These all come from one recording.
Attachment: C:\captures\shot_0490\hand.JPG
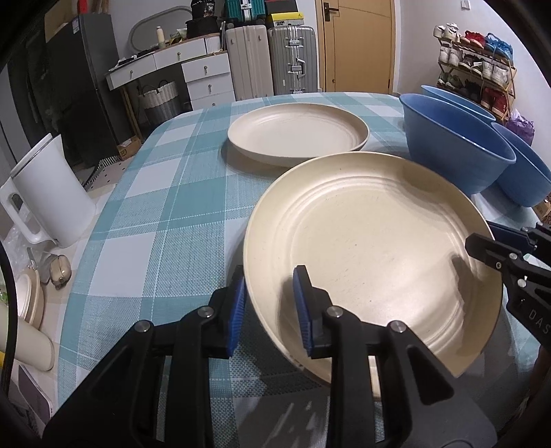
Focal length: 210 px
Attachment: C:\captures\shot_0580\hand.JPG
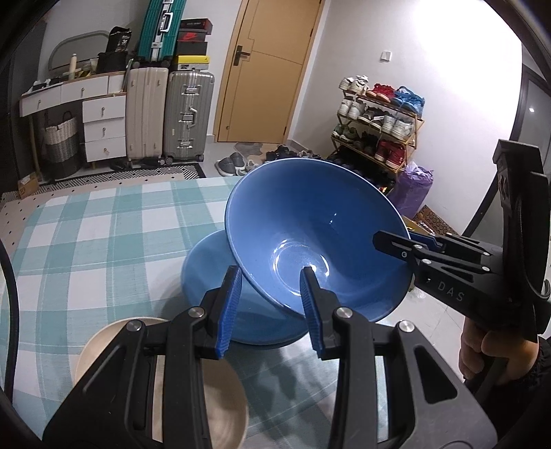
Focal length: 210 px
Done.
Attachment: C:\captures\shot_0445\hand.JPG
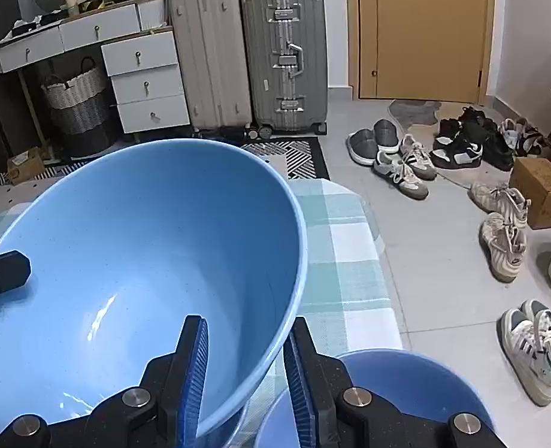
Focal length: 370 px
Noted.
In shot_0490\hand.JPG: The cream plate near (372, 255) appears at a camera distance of 164 mm.
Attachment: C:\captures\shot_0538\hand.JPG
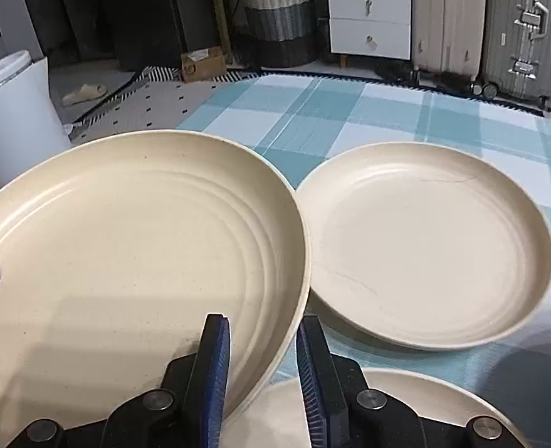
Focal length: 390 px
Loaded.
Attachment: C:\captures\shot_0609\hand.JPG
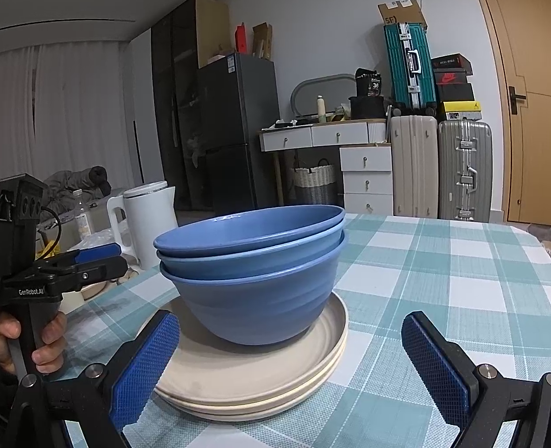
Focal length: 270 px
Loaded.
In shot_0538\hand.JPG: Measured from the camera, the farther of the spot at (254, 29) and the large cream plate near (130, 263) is the spot at (254, 29).
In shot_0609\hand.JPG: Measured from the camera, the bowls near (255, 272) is 185 mm away.
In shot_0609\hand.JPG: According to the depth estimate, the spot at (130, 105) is 3154 mm from the camera.
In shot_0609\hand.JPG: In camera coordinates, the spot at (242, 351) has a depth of 249 mm.
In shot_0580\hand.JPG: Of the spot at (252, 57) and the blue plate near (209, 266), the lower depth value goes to the blue plate near (209, 266).
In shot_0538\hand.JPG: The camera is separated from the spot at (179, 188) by 205 mm.
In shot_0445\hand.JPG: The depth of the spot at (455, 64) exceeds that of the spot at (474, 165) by 606 mm.
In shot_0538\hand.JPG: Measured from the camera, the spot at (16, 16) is 2266 mm away.
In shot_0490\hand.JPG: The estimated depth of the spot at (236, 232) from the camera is 216 mm.
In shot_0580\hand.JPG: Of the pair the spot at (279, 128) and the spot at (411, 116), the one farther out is the spot at (279, 128).
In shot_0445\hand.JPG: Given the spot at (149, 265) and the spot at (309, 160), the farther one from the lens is the spot at (309, 160).
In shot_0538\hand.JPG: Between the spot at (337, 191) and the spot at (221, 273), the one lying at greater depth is the spot at (337, 191).
